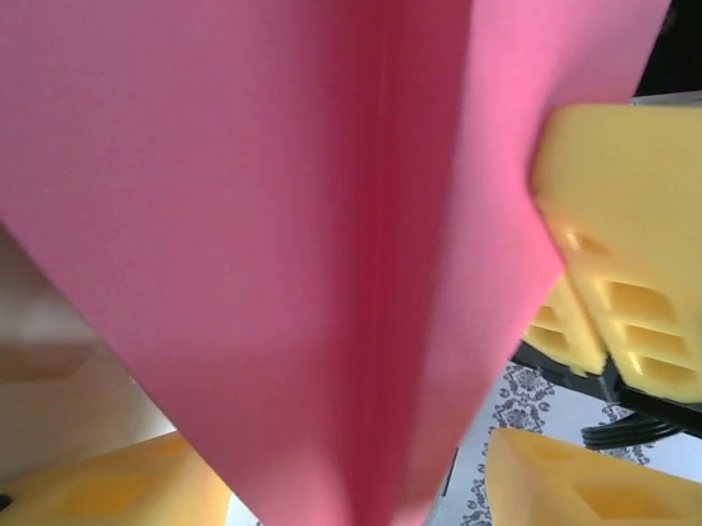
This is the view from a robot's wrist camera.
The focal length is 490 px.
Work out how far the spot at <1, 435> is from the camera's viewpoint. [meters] 0.070 meters
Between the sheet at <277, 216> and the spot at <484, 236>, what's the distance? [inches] 1.1 inches
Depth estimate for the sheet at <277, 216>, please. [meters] 0.063 meters
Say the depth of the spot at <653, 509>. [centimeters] 6.5 centimeters
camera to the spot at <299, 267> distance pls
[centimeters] 6.6 centimeters
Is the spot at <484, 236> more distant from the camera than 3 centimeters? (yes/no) yes
